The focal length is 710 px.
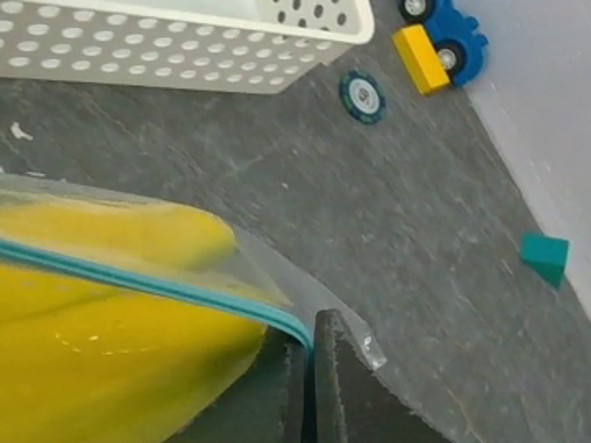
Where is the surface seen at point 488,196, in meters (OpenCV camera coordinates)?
(0.150, -0.020, 0.547)

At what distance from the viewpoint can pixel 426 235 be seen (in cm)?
49.1

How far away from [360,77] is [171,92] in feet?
0.50

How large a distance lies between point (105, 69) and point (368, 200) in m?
0.19

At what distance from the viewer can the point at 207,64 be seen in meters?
0.38

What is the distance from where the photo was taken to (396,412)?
0.09 m

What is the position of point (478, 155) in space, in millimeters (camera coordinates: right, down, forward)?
(145, -52, 556)

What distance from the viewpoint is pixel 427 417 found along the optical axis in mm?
439

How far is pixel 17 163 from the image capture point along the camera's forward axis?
1.123 feet

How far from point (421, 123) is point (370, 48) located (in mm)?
67

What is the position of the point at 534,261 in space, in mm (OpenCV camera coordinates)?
(186, 31, 543)

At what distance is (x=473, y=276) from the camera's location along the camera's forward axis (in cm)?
50.7

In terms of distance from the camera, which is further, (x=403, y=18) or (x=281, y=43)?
(x=403, y=18)

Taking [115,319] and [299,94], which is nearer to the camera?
[115,319]

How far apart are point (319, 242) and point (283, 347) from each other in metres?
0.32

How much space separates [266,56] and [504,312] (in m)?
0.26

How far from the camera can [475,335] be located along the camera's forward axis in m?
0.49

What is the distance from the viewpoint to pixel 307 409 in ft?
0.32

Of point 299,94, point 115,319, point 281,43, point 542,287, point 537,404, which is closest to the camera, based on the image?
point 115,319

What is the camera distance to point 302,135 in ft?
1.49

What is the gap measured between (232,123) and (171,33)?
94 millimetres

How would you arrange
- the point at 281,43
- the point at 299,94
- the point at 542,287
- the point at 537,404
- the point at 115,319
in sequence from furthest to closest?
the point at 542,287 > the point at 537,404 > the point at 299,94 > the point at 281,43 > the point at 115,319
